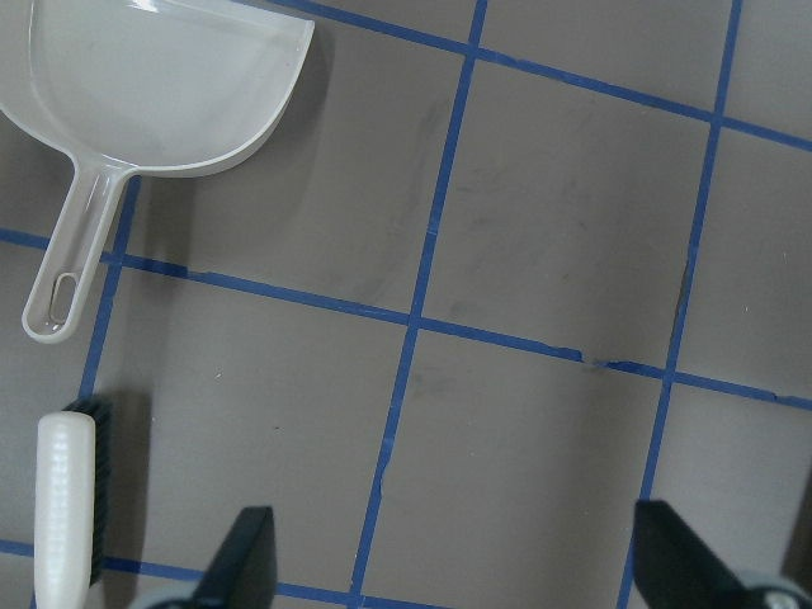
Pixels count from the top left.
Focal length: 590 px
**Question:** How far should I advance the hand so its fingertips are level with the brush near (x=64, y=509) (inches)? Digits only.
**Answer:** 9.6

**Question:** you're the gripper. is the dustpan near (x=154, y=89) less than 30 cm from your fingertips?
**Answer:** nope

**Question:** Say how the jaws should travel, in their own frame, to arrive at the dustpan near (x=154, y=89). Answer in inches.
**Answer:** left by 8.5, up by 7.9, forward by 12.9

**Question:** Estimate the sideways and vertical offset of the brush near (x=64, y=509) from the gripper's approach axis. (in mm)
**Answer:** left by 255, down by 109

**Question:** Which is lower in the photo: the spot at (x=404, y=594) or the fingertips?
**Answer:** the spot at (x=404, y=594)

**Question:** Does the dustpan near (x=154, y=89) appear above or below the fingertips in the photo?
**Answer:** above

